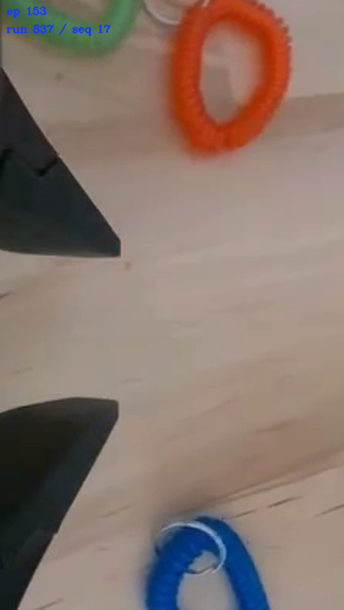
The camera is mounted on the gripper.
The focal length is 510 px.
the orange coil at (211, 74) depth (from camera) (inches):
7.1
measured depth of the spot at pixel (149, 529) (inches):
7.0
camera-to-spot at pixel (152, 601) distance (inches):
6.7
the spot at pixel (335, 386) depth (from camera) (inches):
7.8
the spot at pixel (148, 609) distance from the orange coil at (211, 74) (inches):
7.3
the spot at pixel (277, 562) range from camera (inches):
7.5
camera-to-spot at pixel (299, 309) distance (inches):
7.6
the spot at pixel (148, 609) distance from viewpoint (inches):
6.7
